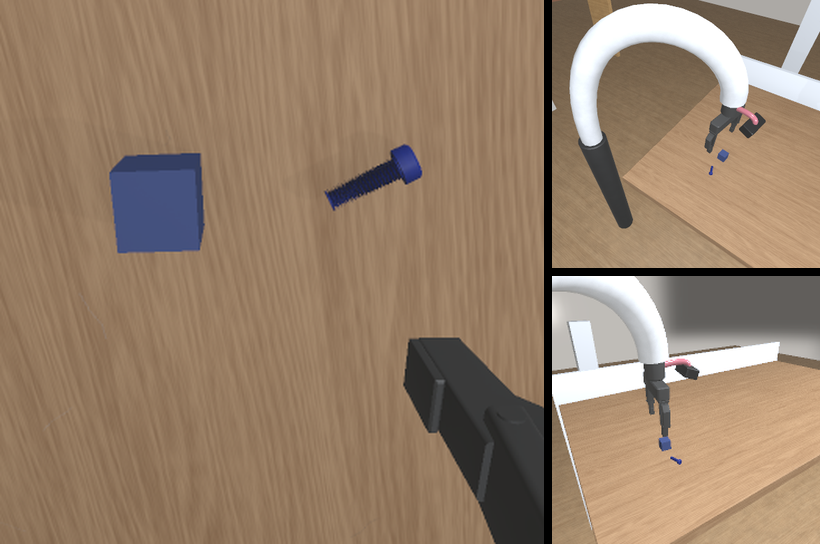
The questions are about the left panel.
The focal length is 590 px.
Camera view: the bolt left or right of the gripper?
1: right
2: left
1
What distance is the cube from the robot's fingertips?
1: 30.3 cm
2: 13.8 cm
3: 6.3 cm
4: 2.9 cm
3
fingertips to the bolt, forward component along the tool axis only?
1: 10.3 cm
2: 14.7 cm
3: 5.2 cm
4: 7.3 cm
4
